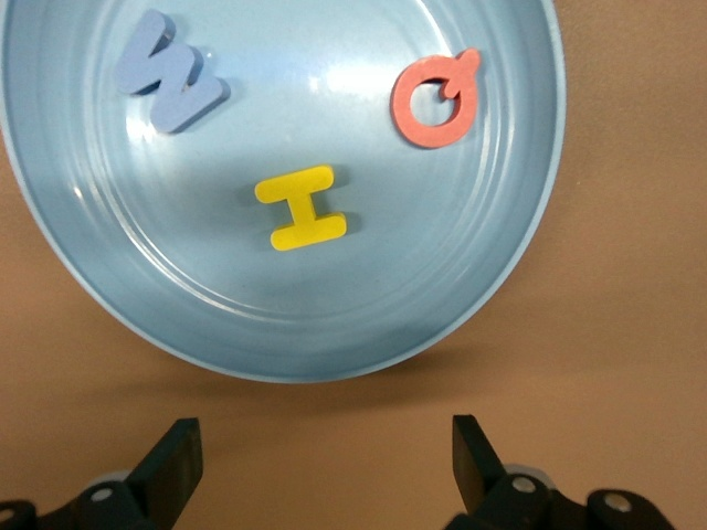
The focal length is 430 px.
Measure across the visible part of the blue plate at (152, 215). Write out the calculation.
Actual span ≈ 19.2 cm
Opposite edges: (23, 191), (550, 191)
Span in pixels = 550 - 23 = 527 px
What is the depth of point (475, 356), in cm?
20.3
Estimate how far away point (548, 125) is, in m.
0.149
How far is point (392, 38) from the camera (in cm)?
15.8
